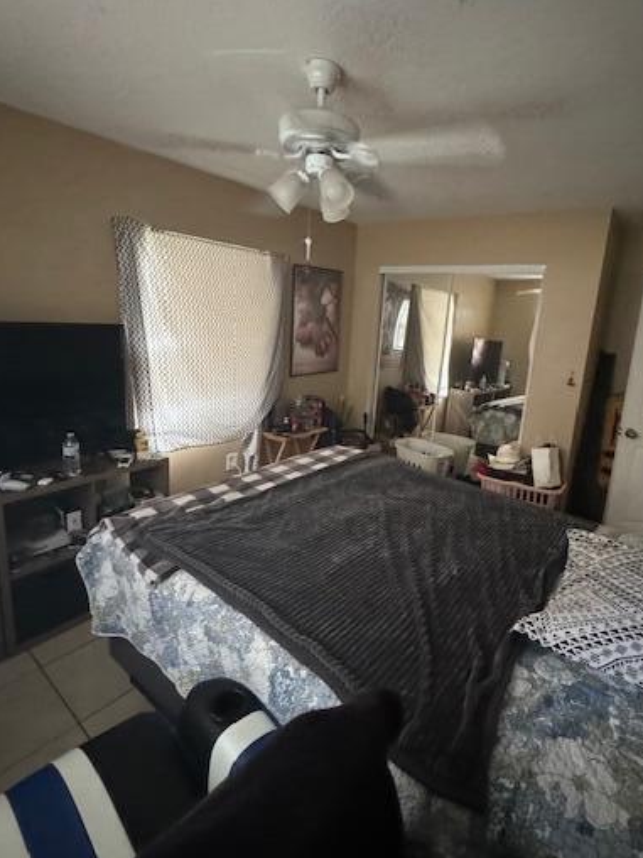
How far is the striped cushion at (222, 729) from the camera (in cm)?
101.6
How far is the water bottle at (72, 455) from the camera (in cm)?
209.8
